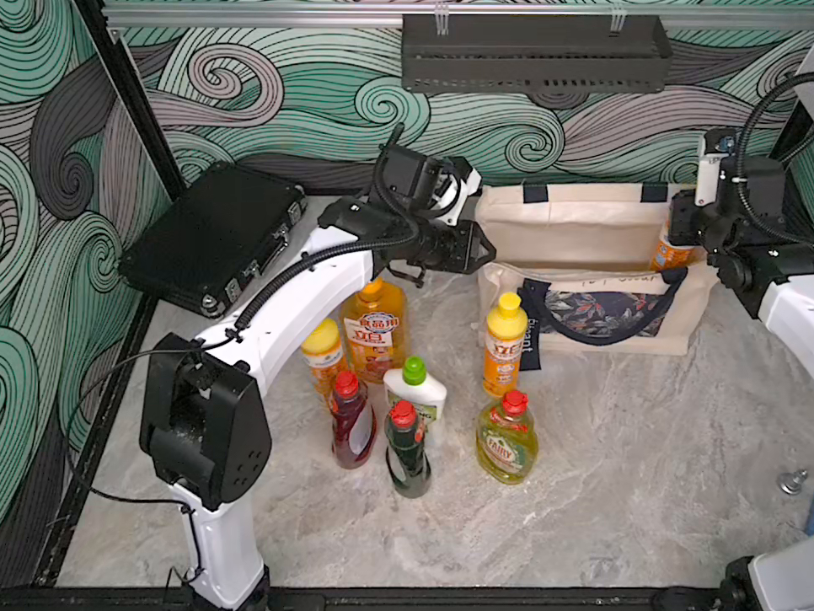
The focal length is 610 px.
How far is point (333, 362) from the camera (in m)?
0.822
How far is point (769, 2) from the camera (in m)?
0.972
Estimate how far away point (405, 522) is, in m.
0.832
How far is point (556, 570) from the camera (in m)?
0.798
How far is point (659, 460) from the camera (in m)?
0.890
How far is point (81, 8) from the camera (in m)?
0.942
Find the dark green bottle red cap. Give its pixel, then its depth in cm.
(410, 470), 77.5 cm
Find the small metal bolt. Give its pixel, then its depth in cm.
(790, 483), 84.8 cm
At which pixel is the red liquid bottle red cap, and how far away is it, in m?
(355, 426), 0.793 m
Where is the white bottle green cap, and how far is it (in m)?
(412, 383), 0.785 m
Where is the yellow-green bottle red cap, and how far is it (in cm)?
(509, 443), 78.9 cm
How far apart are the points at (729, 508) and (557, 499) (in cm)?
23.7
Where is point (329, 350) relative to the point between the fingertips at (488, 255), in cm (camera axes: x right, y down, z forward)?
-21.0, 12.2, -5.2
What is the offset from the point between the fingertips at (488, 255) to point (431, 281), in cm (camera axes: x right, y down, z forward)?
-8.3, 5.2, 25.6
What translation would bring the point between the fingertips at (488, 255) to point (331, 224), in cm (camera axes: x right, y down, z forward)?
-17.5, -3.6, -23.3
